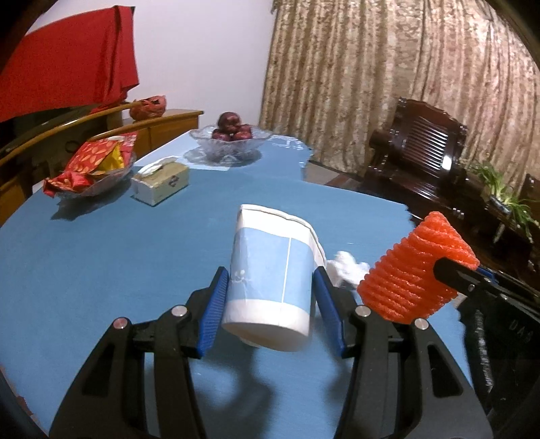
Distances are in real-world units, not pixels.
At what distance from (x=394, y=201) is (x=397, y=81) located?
4.077 feet

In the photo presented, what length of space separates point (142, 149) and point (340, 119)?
185.7cm

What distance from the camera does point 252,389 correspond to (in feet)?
0.518

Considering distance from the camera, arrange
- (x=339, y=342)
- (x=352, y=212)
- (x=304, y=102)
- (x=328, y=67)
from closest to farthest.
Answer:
(x=339, y=342)
(x=352, y=212)
(x=328, y=67)
(x=304, y=102)

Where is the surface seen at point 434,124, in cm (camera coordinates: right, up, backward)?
(140.4, 84.0, -122.7)

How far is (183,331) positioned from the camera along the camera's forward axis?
2.59 inches

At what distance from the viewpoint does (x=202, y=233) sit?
345mm

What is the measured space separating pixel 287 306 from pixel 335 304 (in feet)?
0.079

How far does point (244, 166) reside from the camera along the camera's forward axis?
607 mm

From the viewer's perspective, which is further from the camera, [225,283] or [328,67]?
[328,67]

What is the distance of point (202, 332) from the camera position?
68 mm

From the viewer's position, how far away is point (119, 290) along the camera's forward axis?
0.223 metres

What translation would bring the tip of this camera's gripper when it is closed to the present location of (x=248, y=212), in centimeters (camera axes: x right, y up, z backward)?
(-1.4, 4.1, -0.2)

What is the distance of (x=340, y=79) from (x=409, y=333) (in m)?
2.325

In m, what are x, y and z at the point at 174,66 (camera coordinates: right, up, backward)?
(-0.777, 1.241, -1.174)

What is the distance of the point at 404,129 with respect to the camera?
4.584 feet

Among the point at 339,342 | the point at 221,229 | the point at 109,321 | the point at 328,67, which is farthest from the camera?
the point at 328,67

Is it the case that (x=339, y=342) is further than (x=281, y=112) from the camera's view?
No

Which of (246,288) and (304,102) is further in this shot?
(304,102)

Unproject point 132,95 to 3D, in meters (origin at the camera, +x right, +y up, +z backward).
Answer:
(-0.992, 0.900, -1.026)

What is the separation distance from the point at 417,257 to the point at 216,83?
2.116m

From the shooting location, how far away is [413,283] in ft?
0.446

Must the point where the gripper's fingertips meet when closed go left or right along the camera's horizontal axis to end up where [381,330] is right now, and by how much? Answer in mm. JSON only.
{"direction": "right", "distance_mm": 42}

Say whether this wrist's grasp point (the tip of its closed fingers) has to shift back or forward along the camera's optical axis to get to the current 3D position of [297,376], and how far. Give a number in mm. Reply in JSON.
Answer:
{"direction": "forward", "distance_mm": 43}

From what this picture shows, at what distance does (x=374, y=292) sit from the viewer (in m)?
0.164

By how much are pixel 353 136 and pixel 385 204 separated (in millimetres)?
1761

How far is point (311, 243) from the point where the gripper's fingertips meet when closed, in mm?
34
